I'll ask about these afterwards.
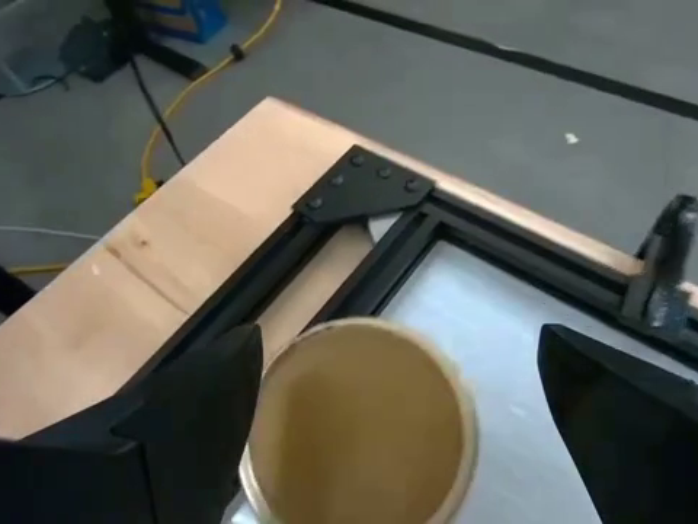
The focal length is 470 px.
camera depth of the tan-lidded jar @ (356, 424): 11.8 cm
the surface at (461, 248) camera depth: 26.3 cm
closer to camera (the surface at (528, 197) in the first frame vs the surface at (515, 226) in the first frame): The surface at (515, 226) in the first frame
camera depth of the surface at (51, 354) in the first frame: 27.6 cm
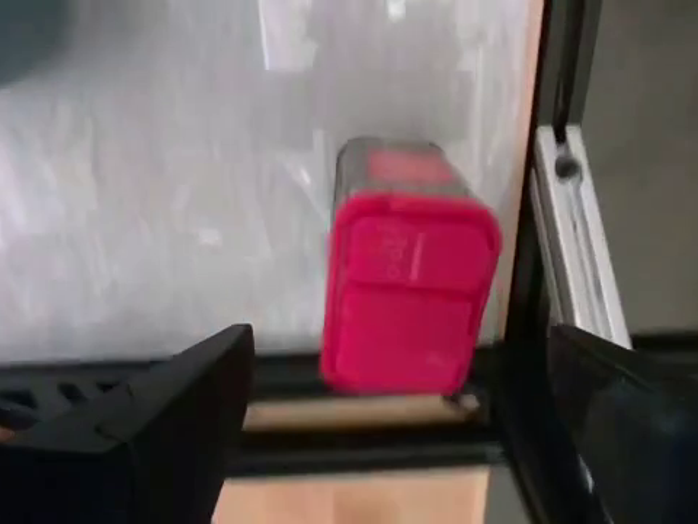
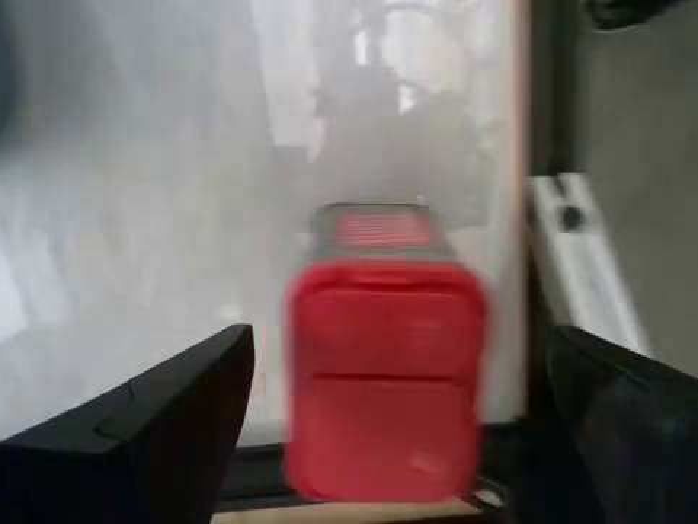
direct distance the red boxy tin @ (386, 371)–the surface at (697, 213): 100.2 cm
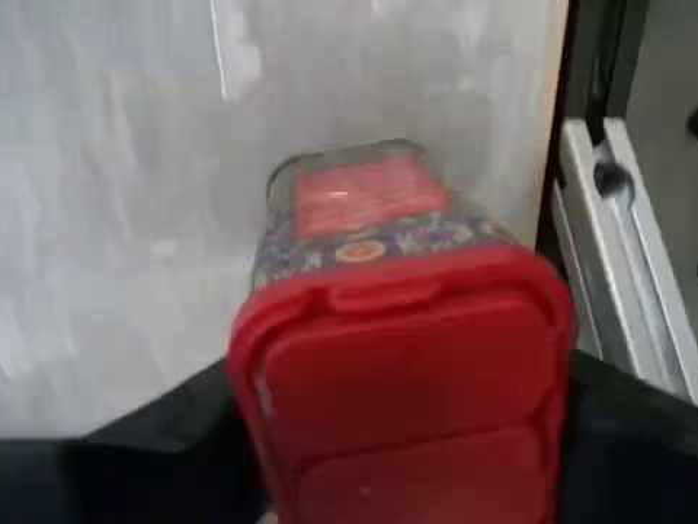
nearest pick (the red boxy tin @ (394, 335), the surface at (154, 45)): The red boxy tin @ (394, 335)
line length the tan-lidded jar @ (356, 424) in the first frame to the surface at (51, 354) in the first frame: 23.5 cm
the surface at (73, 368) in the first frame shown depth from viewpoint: 26.8 cm
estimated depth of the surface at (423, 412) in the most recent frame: 6.8 cm
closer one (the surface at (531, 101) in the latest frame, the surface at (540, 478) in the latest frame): The surface at (540, 478) in the latest frame
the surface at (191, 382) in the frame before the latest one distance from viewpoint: 7.6 cm
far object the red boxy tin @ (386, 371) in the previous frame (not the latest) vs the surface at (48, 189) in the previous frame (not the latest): The surface at (48, 189) in the previous frame (not the latest)
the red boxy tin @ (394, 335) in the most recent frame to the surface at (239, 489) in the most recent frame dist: 3.5 cm
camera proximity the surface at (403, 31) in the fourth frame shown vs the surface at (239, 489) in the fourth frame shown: The surface at (239, 489) in the fourth frame shown
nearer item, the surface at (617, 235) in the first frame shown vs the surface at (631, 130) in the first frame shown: The surface at (617, 235) in the first frame shown
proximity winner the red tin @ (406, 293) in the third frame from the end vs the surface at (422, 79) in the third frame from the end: The red tin @ (406, 293) in the third frame from the end
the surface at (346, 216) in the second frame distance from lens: 13.5 cm
